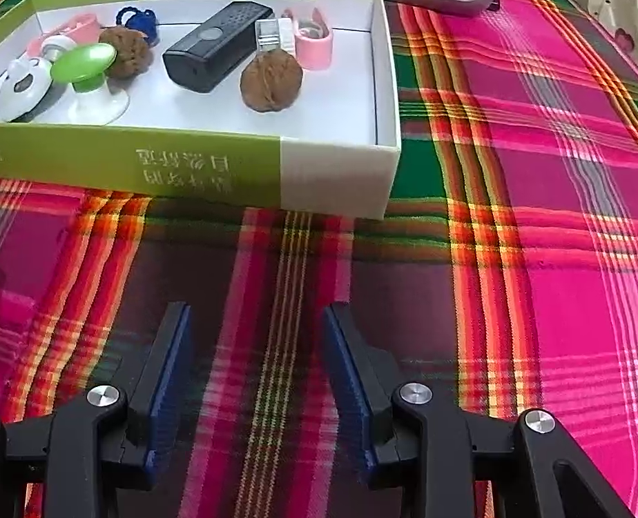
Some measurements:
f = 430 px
(1) Along the viewing direction, how far away is the surface at (159, 217)? Use a full sentence.
Solution: The camera depth at the surface at (159, 217) is 14.9 cm.
(2) Along the viewing direction, how far away is the surface at (266, 24)? Use a full sentence.
Solution: The camera depth at the surface at (266, 24) is 18.4 cm.
(3) Along the viewing direction, how far away is the surface at (411, 315)? Use a full sentence.
Solution: The camera depth at the surface at (411, 315) is 13.6 cm.
(4) Along the viewing direction, how far away is the surface at (535, 399)? Use a full sentence.
Solution: The camera depth at the surface at (535, 399) is 12.1 cm.
(5) Along the viewing direction, how far away is the surface at (139, 450)? Use a full sentence.
Solution: The camera depth at the surface at (139, 450) is 6.8 cm.
(6) Along the viewing direction, how far away is the surface at (150, 156)? Use a full sentence.
Solution: The camera depth at the surface at (150, 156) is 13.4 cm.
(7) Checking: how far is the surface at (100, 341) from my camera right now? Use a full sentence.
Solution: The range from the camera to the surface at (100, 341) is 12.3 cm.
